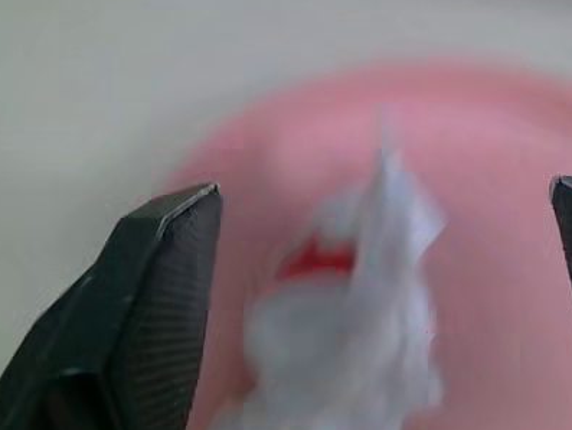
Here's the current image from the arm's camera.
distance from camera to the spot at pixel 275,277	16.3 centimeters
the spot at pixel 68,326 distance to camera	6.5 centimeters
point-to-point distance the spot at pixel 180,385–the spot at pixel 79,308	1.9 centimeters
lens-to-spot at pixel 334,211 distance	17.5 centimeters
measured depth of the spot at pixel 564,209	9.5 centimeters
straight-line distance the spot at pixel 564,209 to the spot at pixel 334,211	8.7 centimeters
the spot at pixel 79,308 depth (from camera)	6.6 centimeters
